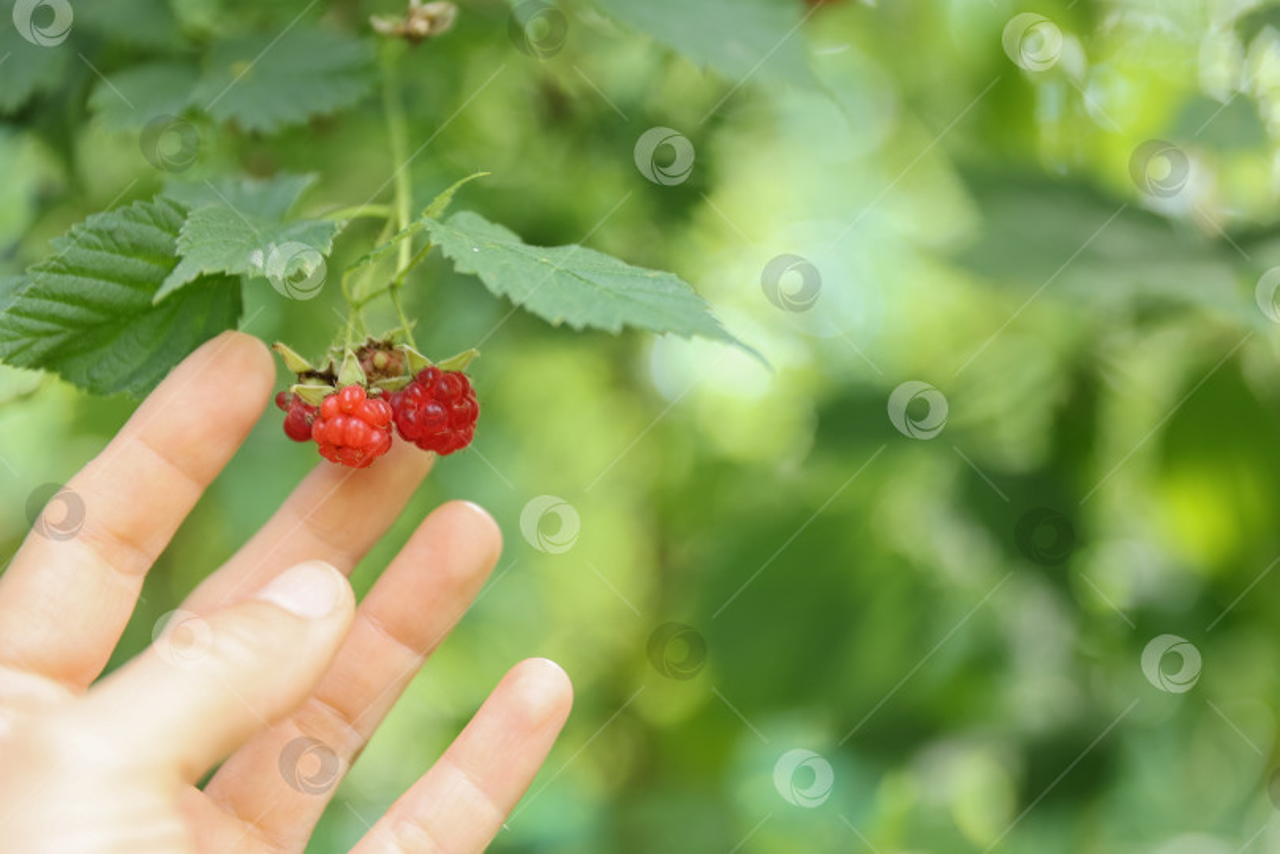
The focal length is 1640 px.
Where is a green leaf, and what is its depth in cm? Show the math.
Location: (576, 282)
Opposite edges: (433, 238), (752, 351)
Size in the image = √((752 − 433)² + (351 − 238)²) = 338 px
True size ≈ 5.7 cm
Distance from the camera = focal length × true size ÷ size in the image = 1640 × 5.7 ÷ 338 = 27.7 cm
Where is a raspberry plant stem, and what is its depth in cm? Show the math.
Location: (399, 179)
Opposite edges: (392, 49), (408, 343)
Size in the image = √((408 − 392)² + (343 − 49)²) = 294 px
True size ≈ 6.2 cm
Distance from the camera = focal length × true size ÷ size in the image = 1640 × 6.2 ÷ 294 = 34.6 cm
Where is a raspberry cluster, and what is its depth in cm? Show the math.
Location: (376, 408)
Opposite edges: (275, 404), (479, 408)
Size in the image = √((479 − 275)² + (408 − 404)²) = 204 px
True size ≈ 3.7 cm
Distance from the camera = focal length × true size ÷ size in the image = 1640 × 3.7 ÷ 204 = 29.7 cm
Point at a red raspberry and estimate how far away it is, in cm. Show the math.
Location: (436, 410)
Opposite edges: (408, 385), (470, 440)
Size in the image = √((470 − 408)² + (440 − 385)²) = 83 px
True size ≈ 1.5 cm
Distance from the camera = focal length × true size ÷ size in the image = 1640 × 1.5 ÷ 83 = 29.6 cm
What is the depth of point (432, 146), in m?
0.393
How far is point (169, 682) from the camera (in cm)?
27.3
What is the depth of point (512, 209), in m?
0.416
